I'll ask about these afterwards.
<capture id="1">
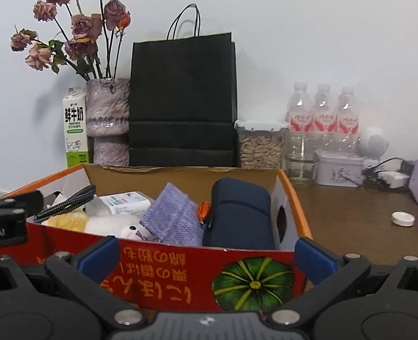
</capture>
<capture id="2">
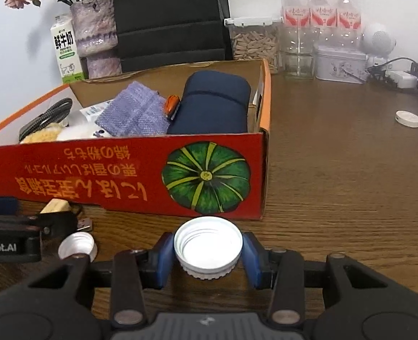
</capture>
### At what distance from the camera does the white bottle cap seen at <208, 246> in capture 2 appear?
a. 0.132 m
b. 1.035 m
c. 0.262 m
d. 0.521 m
a.

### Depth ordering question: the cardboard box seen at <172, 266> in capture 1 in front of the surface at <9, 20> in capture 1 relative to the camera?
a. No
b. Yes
b.

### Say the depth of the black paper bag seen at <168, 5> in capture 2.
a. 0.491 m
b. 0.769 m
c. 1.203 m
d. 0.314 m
a.

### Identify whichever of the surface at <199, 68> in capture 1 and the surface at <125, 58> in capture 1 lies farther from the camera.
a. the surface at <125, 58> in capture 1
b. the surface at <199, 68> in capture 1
a.

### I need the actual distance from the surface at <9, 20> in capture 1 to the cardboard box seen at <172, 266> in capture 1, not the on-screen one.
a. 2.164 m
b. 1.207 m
b.

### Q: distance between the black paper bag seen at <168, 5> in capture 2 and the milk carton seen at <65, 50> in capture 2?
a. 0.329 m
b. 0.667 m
a.

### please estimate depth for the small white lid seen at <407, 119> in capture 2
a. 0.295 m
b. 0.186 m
a.

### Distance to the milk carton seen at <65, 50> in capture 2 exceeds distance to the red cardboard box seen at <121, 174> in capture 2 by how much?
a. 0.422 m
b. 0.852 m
a.

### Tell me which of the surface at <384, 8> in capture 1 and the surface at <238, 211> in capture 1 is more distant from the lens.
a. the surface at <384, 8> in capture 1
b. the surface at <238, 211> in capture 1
a.

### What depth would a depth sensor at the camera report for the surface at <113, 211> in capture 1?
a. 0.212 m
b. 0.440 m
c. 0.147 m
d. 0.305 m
d.

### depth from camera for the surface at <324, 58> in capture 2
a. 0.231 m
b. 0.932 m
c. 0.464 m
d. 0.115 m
c.

